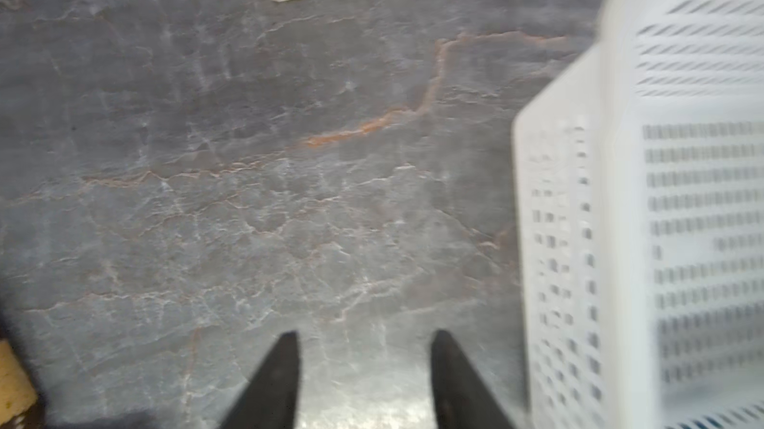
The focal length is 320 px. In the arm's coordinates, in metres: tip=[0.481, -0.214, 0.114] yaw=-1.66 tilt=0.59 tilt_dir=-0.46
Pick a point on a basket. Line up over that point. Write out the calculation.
Basket: pixel (666, 171)
Going straight down, the gripper lands at: (319, 275)
Error right in the picture ≈ 0.238 m
Error up in the picture ≈ 0.057 m
Picture right, in the arm's axes = (cos(yaw), sin(yaw)) = (cos(-1.66), sin(-1.66)) = (-0.089, -0.996)
Picture up, in the arm's axes = (-sin(yaw), cos(yaw)) = (0.996, -0.089)
Move = error right × picture right + error up × picture up = 0.238 × (-0.089, -0.996) + 0.057 × (0.996, -0.089) = (0.036, -0.242) m
New position = tip + move = (0.481, -0.214) + (0.036, -0.242) = (0.517, -0.456) m
Distance to move = √(0.036² + (-0.242)²) = 0.245 m
Lined up before moving (within 0.02 m)? 0.245 ≥ 0.02, so no
